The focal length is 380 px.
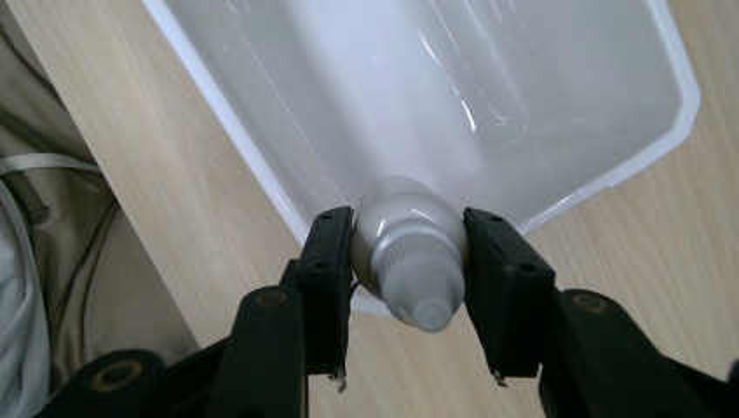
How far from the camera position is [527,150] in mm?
282

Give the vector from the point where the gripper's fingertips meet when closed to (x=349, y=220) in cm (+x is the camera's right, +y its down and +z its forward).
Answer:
(-1.5, -0.3, 0.0)

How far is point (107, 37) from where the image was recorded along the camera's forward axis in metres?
0.26

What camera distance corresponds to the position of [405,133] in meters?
0.28

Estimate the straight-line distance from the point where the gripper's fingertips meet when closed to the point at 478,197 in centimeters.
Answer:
18.4

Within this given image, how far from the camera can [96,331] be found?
37.5 cm

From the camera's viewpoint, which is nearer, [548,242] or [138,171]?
[138,171]

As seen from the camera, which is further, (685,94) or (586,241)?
(586,241)

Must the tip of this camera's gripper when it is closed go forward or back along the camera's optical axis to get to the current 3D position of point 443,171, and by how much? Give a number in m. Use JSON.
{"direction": "forward", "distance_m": 0.175}

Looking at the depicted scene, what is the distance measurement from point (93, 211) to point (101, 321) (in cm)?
11.0

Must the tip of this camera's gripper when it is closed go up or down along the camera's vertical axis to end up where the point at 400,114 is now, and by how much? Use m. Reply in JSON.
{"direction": "up", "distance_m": 0.076}

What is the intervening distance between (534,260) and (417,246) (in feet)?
0.08

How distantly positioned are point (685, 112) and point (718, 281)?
0.24 metres

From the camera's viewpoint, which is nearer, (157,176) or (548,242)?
(157,176)

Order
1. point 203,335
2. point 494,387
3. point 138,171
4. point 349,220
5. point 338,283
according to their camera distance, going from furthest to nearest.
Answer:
point 494,387 > point 203,335 > point 138,171 > point 349,220 > point 338,283

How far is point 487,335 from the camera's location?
8.4 centimetres

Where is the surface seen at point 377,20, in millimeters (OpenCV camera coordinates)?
(6, -134, 268)

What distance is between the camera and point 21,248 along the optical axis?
1.090 feet

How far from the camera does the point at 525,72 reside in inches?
10.90

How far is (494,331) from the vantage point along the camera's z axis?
81 millimetres

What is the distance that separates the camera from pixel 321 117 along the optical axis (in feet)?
0.91

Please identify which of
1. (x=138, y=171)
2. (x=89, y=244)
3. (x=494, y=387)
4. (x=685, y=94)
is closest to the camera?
(x=685, y=94)

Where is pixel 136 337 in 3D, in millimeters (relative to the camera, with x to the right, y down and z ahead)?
(-235, 130, 381)

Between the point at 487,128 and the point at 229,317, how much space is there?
24.6 cm

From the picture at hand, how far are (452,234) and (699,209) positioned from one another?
1.086 ft

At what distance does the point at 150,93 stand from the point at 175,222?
93 mm

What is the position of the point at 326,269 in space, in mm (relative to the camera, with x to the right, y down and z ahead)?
(-8, 12, 76)
